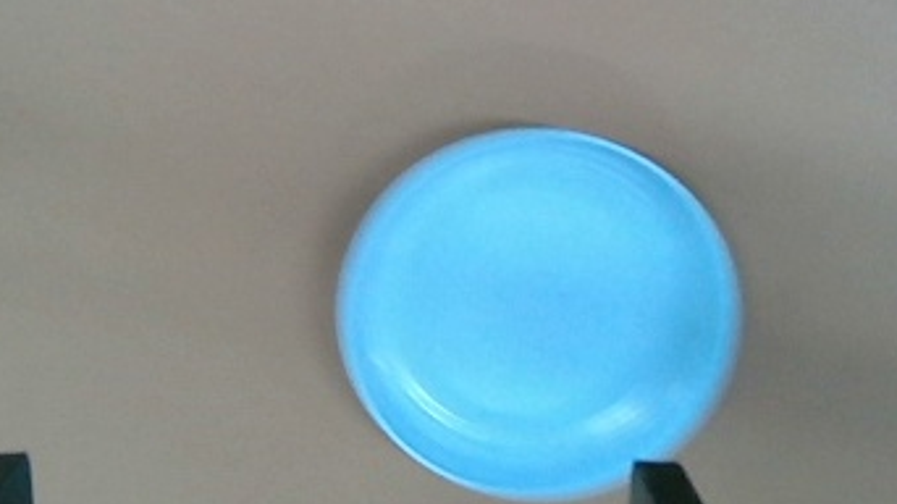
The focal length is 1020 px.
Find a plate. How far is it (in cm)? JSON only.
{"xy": [538, 290], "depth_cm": 52.9}
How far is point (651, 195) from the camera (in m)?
0.514
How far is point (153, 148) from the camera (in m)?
0.529
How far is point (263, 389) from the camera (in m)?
0.552
